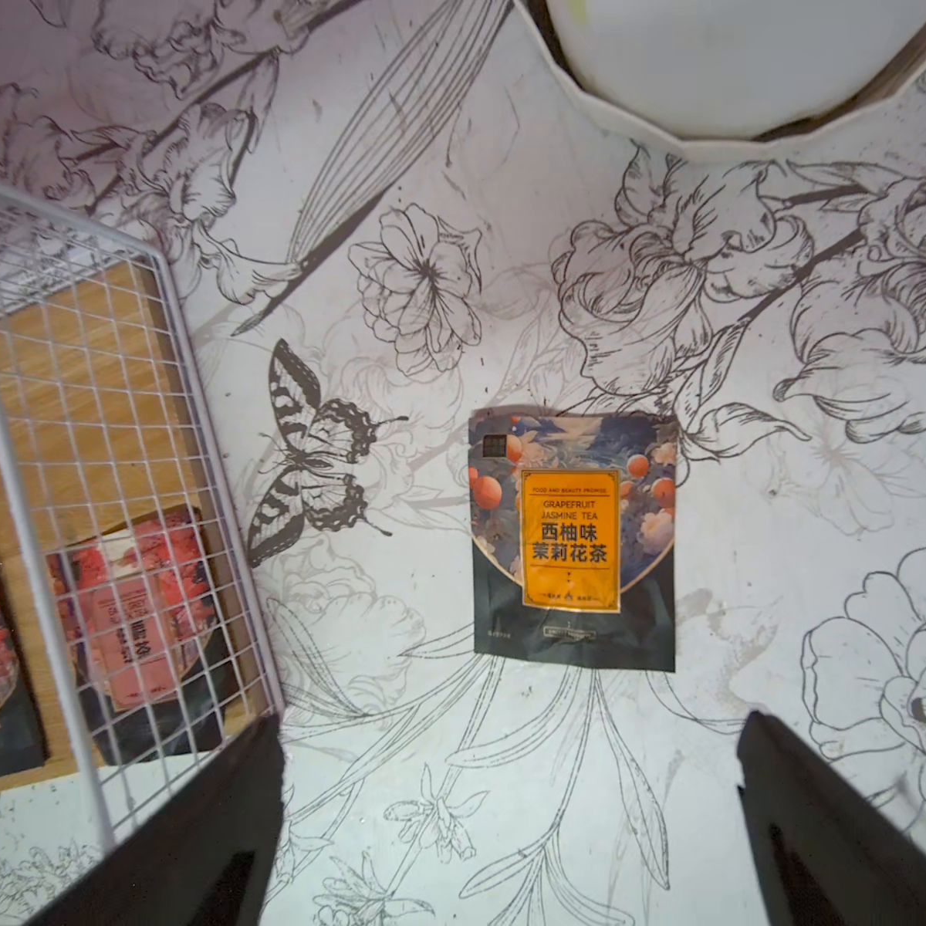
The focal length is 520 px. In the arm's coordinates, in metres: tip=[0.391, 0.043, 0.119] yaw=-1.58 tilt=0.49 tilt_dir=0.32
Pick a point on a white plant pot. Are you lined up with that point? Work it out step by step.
White plant pot: at (705, 64)
Going straight down, the gripper lands at: (562, 597)
Error right in the picture: about 0.043 m
Error up in the picture: about 0.148 m
Picture right, in the arm's axes = (cos(yaw), sin(yaw)) = (cos(-1.58), sin(-1.58)) = (-0.009, -1.000)
Picture up, in the arm's axes = (-sin(yaw), cos(yaw)) = (1.000, -0.009)
Move = error right * picture right + error up * picture up = 0.043 * (-0.009, -1.000) + 0.148 * (1.000, -0.009) = (0.148, -0.044) m
Target = tip + move = (0.391, 0.043) + (0.148, -0.044) = (0.539, -0.001) m
Distance to move = sqrt(0.148^2 + (-0.044)^2) = 0.154 m
Lined up (within 0.02 m)? 0.154 >= 0.02, so no
